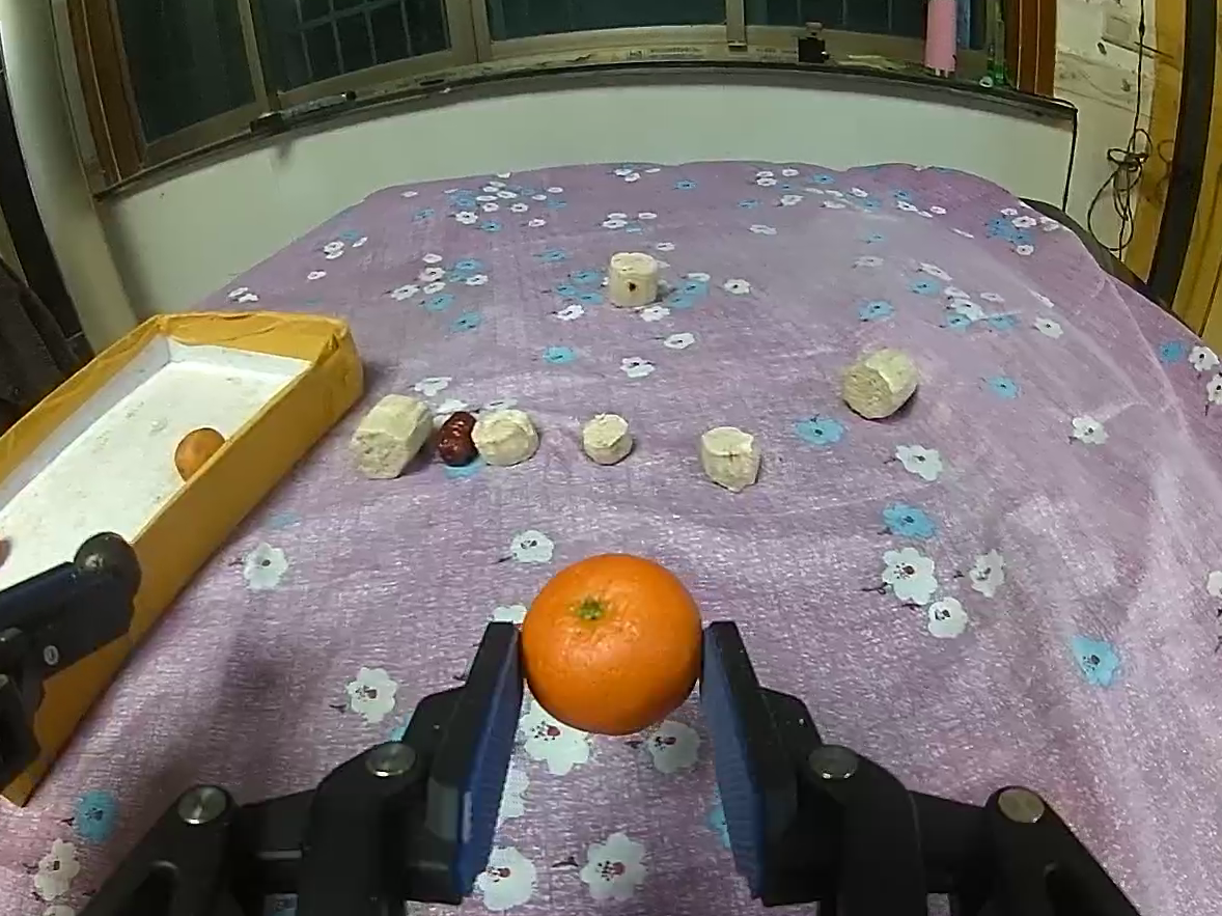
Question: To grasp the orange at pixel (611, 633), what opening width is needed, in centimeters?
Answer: It measures about 3.0 cm.

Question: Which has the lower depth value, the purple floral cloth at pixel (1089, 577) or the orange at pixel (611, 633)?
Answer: The orange, I think.

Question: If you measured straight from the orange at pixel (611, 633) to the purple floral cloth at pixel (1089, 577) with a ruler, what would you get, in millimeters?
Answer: Somewhere around 200 mm.

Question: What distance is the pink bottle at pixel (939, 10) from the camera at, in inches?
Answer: Close to 34.7 in.

